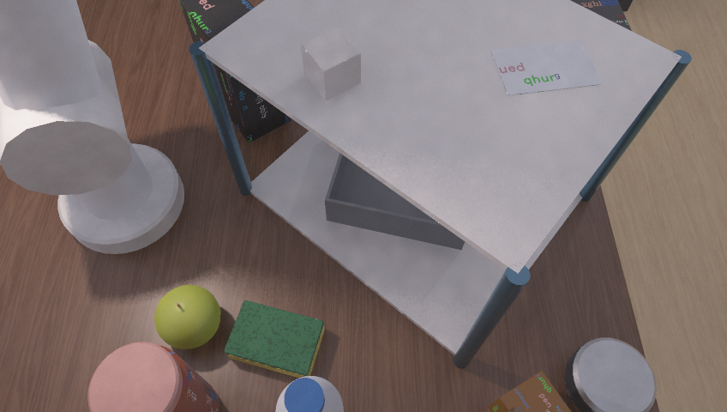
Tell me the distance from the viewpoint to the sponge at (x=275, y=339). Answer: 587 millimetres or so.
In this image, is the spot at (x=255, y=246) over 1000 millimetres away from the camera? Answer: no
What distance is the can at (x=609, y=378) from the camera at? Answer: Roughly 562 millimetres from the viewpoint.
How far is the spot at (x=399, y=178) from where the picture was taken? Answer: Roughly 428 millimetres.
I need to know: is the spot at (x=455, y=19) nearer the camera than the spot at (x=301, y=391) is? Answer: no
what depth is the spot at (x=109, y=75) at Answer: The depth is 557 millimetres.
